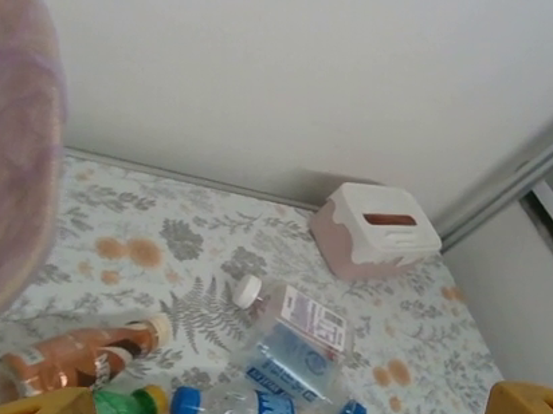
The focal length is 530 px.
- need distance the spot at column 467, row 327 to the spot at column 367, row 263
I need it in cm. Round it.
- The distance is about 29 cm.
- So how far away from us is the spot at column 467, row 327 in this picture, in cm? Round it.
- Estimated at 91 cm.
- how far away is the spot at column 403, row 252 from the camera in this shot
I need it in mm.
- The camera is 777 mm from the spot at column 403, row 252.
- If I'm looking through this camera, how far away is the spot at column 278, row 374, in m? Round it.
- It's roughly 0.55 m from the lens.
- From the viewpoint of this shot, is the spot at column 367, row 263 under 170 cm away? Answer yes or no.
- Yes.
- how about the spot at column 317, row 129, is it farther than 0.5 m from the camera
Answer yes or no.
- Yes.
